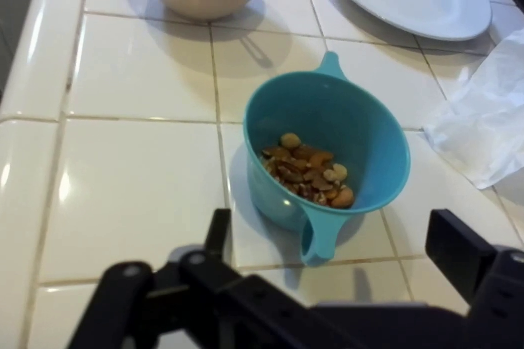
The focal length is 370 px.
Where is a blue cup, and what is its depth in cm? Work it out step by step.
Location: (377, 144)
Edges: (257, 209), (374, 97)
Size in the image = sqrt((374 - 257)^2 + (209 - 97)^2) = 162 px
True size ≈ 10.0 cm
Depth = focal length * true size / size in the image = 370 * 10.0 / 162 = 22.8 cm
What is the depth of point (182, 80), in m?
0.28
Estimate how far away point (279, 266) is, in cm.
22.1
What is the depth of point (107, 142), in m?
0.24
